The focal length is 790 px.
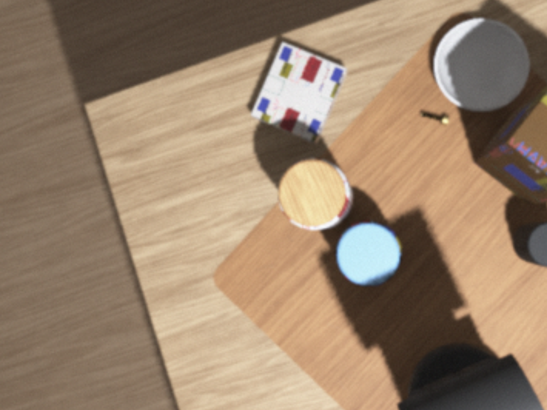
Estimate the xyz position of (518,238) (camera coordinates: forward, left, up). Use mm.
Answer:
(794, -248, -33)

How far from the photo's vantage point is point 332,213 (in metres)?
0.715

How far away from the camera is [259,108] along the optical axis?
838 millimetres

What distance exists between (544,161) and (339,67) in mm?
280

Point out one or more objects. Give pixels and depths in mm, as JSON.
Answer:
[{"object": "cylinder", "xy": [544, 244], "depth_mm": 739}, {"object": "jar", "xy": [315, 194], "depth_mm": 718}, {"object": "bowl", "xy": [481, 65], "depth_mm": 832}]

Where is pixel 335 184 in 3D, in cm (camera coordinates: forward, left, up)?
(71.5, -5.6, 1.9)

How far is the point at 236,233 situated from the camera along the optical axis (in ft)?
2.844

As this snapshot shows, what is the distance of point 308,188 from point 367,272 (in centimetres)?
10.1

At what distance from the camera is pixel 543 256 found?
2.424 ft

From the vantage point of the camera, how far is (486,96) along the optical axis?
82.8cm

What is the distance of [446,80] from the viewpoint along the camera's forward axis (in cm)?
82.7

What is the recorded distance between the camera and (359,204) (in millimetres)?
849

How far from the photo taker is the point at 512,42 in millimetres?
814
